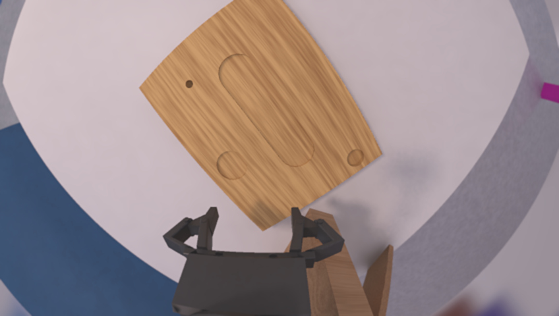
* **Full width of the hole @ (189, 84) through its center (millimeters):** 8 mm
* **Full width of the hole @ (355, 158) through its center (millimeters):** 20 mm
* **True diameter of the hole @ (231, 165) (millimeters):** 32 mm
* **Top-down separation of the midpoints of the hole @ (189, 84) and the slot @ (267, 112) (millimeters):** 81 mm
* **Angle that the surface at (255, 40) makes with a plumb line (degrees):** 90 degrees
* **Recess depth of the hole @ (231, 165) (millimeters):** 3 mm
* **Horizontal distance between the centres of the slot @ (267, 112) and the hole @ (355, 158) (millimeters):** 102 mm
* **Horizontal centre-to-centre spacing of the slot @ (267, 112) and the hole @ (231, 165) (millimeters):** 65 mm
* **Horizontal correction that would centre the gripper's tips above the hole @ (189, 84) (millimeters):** 123 mm
